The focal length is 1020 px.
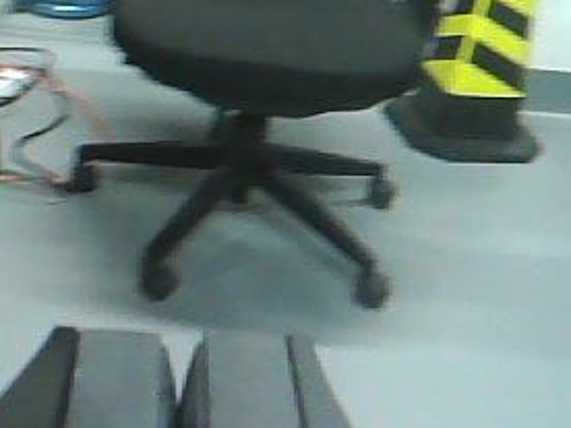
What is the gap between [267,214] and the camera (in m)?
1.983

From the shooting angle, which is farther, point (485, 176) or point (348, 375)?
point (485, 176)

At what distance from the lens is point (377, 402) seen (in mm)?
1524

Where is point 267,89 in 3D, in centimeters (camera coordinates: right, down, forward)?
(-2.5, -17.9, 146.7)

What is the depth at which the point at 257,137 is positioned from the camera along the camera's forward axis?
5.908 ft

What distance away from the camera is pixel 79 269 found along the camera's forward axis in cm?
167.8

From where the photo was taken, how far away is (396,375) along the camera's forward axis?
159.7 cm

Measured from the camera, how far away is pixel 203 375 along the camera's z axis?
0.108 m

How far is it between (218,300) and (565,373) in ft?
1.825

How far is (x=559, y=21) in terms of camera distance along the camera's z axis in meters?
2.527

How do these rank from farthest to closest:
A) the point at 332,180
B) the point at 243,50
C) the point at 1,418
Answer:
the point at 332,180 > the point at 243,50 > the point at 1,418

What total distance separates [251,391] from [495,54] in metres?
2.284

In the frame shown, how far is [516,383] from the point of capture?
1638 mm

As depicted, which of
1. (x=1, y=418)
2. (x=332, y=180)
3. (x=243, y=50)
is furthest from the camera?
(x=332, y=180)

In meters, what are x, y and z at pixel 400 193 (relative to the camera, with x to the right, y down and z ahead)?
(0.236, -0.045, 2.170)

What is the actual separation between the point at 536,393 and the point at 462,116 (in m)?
0.876

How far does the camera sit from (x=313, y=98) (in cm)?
148.3

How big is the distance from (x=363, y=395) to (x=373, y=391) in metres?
0.022

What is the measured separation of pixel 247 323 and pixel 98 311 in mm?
238

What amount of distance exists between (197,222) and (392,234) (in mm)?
449

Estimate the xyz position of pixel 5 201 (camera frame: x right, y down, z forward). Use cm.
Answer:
(-51.2, -2.3, 183.1)

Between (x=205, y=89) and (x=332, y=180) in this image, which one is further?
(x=332, y=180)

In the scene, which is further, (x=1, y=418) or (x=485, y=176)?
(x=485, y=176)
